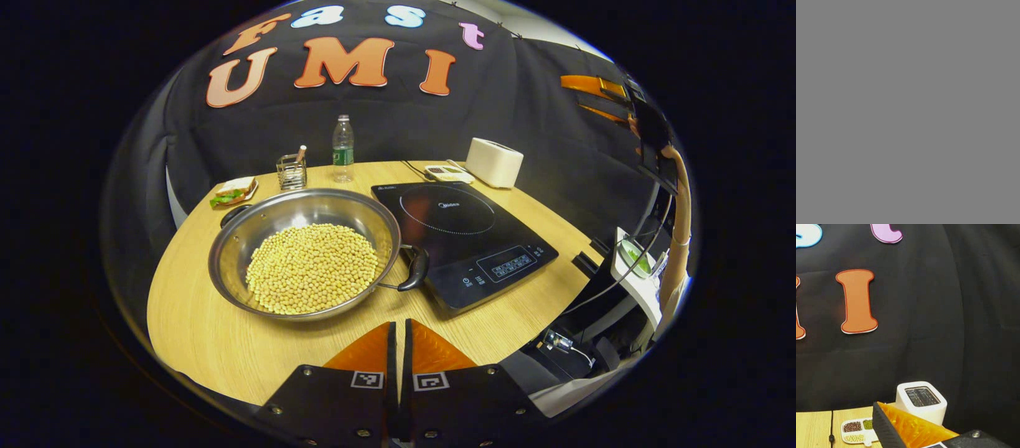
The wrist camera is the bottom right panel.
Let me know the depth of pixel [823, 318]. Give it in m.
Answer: 0.729 m
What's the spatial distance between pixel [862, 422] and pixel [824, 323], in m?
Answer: 0.488 m
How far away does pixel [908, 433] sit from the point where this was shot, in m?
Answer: 0.106 m
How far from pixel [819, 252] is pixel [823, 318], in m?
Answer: 0.335 m
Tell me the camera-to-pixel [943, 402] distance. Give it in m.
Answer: 0.523 m
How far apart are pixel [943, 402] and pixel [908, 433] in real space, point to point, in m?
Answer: 0.456 m
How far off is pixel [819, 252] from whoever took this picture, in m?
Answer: 0.685 m
